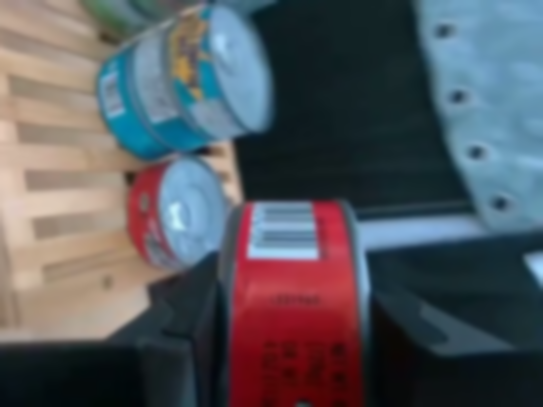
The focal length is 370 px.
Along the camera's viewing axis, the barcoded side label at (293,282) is 8cm out.
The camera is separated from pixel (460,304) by 110cm.
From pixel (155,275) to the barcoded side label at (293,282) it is 21cm.
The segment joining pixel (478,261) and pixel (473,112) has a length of 41cm.
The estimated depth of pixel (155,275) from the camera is 27cm.
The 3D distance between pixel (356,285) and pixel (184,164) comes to 21cm.
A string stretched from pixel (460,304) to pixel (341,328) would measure 119cm.
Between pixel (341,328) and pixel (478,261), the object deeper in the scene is pixel (478,261).
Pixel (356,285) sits 8cm from the camera.
